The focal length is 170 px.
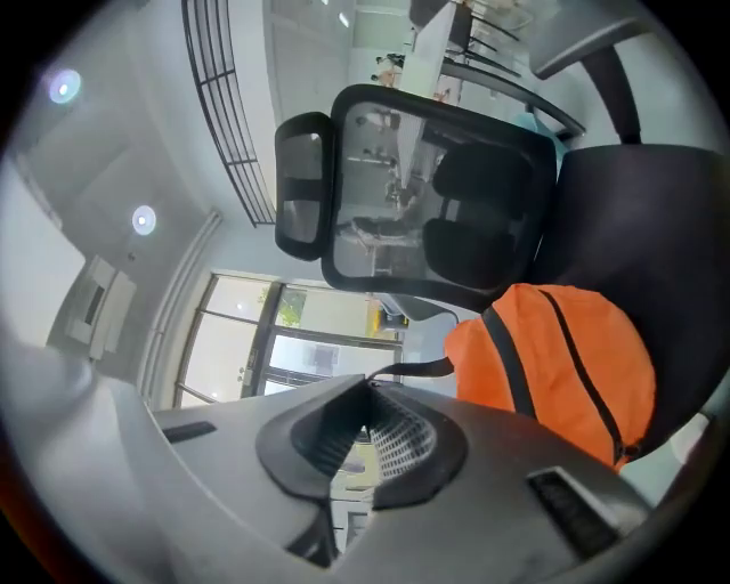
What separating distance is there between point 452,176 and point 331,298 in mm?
3267

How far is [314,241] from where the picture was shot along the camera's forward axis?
44.0 centimetres

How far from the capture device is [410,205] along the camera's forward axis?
35.9 centimetres

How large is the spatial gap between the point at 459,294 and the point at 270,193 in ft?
11.561

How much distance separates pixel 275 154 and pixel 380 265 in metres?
0.404

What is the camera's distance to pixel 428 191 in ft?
1.090

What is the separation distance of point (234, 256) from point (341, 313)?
2740 millimetres

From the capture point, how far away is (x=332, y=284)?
512 mm

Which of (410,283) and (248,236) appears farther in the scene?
(248,236)

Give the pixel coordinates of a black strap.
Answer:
(422, 368)

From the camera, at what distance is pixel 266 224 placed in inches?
143.70

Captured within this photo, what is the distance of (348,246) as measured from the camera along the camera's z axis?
0.452 metres

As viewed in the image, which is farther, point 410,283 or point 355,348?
point 355,348

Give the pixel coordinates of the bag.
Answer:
[570,354]

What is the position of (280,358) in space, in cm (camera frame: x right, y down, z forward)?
(-151.4, 126.2, 275.7)

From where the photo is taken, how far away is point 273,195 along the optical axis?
9.083 ft

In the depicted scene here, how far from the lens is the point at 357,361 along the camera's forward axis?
2.868 m

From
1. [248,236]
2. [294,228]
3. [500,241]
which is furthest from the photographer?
[248,236]

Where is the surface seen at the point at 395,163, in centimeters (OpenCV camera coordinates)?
(6.6, -27.3, 32.8)
